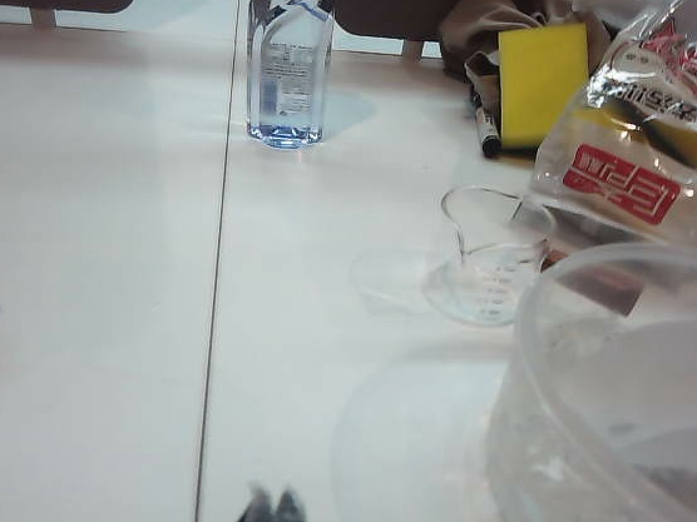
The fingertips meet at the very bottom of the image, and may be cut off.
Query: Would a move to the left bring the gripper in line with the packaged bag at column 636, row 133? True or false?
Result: False
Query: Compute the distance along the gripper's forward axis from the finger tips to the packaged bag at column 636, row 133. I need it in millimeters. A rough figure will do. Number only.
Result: 283
